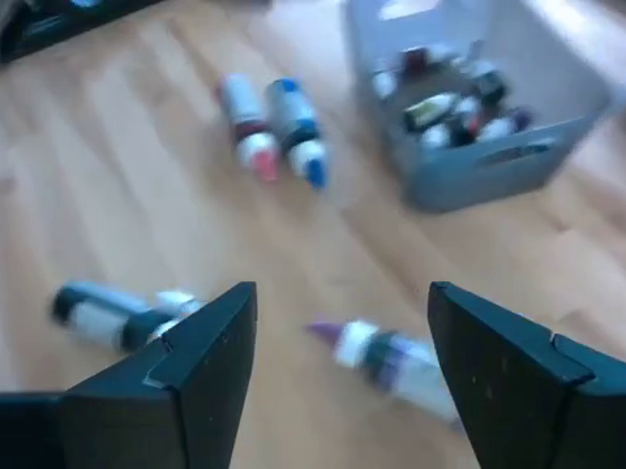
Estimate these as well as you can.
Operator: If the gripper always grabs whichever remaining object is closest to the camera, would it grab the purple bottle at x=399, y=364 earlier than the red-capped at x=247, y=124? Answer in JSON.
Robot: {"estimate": "yes"}
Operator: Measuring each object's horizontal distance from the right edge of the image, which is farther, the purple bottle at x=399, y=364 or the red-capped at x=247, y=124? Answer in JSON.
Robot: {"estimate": "the red-capped"}
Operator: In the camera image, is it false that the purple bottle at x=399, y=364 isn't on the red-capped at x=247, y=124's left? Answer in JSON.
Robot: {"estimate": "no"}
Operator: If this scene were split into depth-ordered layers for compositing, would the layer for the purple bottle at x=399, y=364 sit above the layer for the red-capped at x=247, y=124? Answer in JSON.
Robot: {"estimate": "yes"}
